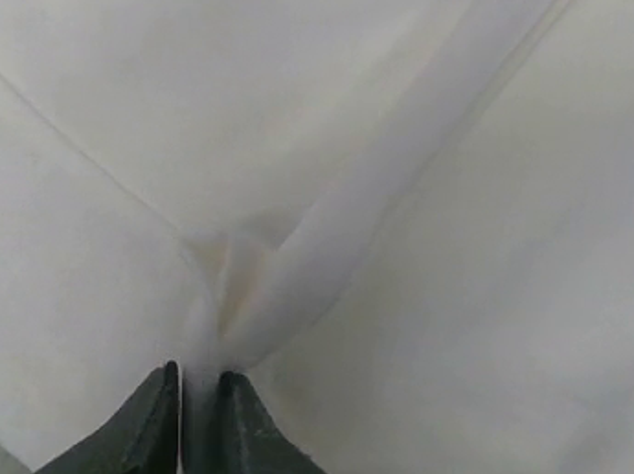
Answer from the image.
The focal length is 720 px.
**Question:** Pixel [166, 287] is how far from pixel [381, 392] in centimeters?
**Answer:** 6.2 centimetres

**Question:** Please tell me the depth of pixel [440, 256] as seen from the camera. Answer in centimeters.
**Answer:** 19.2 centimetres

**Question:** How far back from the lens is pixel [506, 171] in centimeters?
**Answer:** 19.6 centimetres

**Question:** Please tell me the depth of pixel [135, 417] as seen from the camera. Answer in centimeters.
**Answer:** 10.9 centimetres

